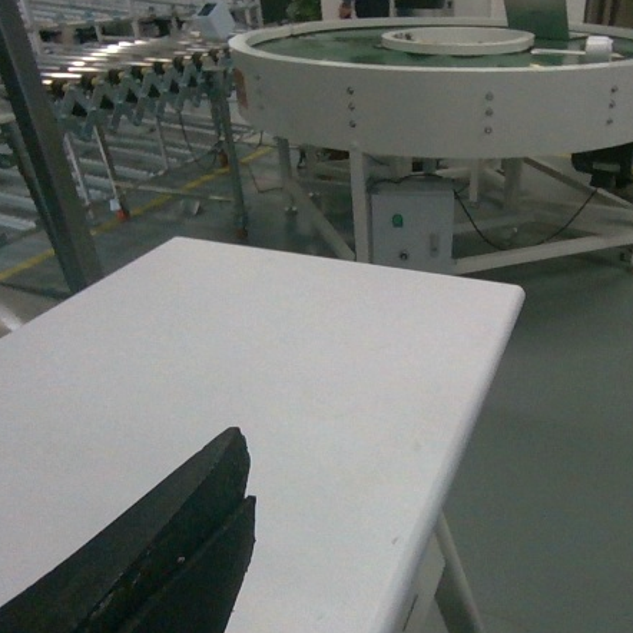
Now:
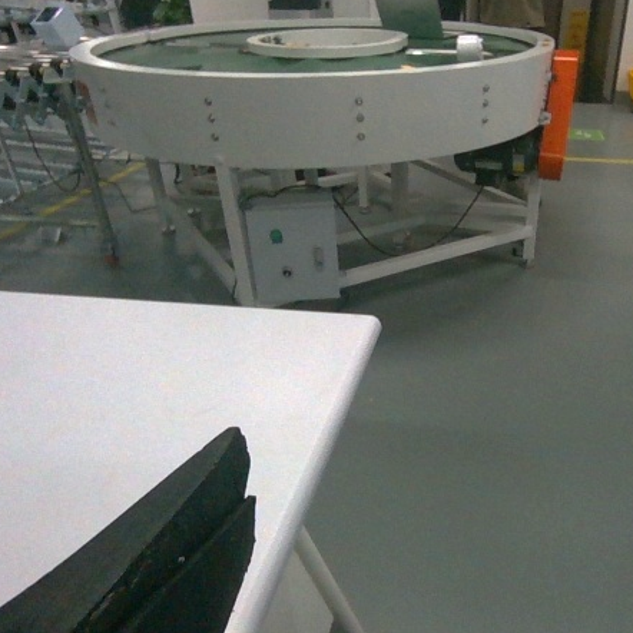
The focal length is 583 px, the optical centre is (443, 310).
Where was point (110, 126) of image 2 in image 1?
[259, 110]
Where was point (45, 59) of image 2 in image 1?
[203, 49]
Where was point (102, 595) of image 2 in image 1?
on the gripper
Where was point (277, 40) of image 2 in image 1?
[408, 37]
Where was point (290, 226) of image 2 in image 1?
[411, 212]
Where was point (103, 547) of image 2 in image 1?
on the gripper
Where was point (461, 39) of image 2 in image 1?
[591, 40]
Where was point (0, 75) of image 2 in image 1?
[169, 62]
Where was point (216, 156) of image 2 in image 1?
[352, 142]
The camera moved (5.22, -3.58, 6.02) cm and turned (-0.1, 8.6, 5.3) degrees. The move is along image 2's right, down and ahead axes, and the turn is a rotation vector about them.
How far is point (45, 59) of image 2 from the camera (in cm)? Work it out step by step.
Same point in image 1: (203, 49)
Lens distortion: too large to triangulate
Depth by eye ≈ 205.8 cm
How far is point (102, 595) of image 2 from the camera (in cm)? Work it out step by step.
Same point in image 1: it moves with the camera, so can't triangulate
Depth by eye ≈ 6.7 cm
